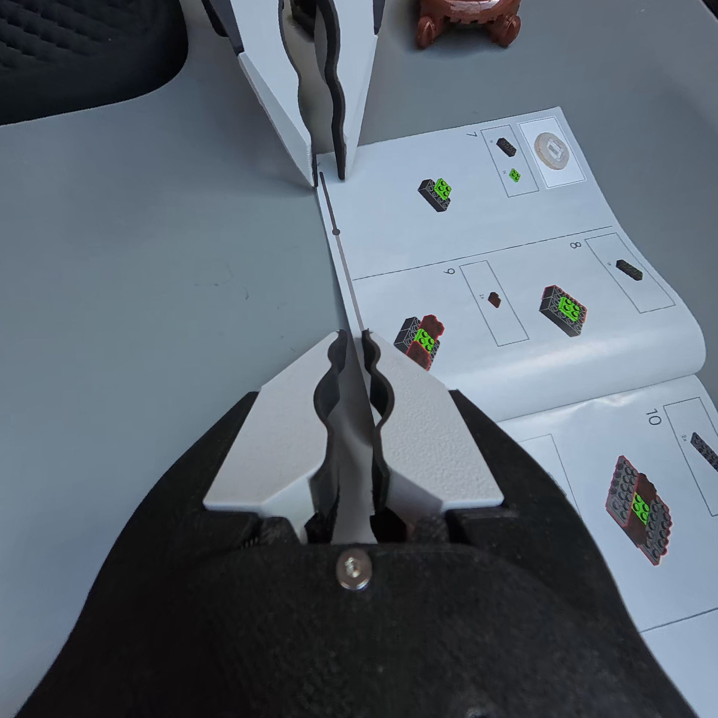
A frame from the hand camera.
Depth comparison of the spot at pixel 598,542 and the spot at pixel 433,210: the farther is the spot at pixel 433,210.
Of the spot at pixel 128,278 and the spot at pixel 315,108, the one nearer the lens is the spot at pixel 128,278.
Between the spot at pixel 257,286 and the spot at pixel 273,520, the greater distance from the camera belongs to the spot at pixel 257,286.
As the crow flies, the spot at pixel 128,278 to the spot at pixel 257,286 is 77 mm.
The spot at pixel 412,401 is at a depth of 91 mm.
